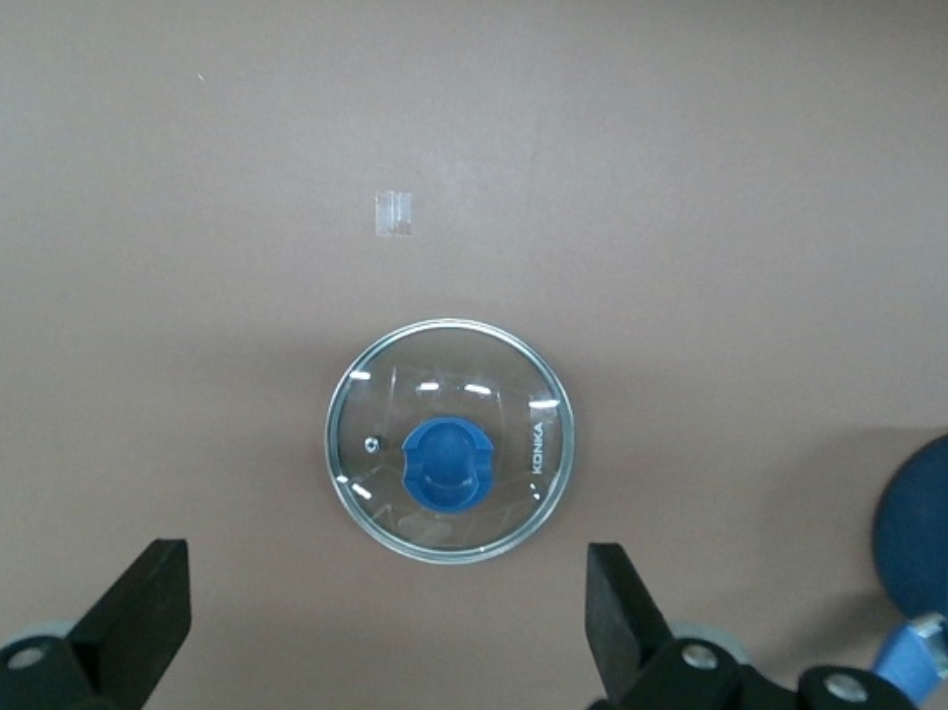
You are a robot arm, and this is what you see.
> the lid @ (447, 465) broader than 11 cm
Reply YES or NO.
YES
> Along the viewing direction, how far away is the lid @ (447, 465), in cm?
approximately 42.7 cm
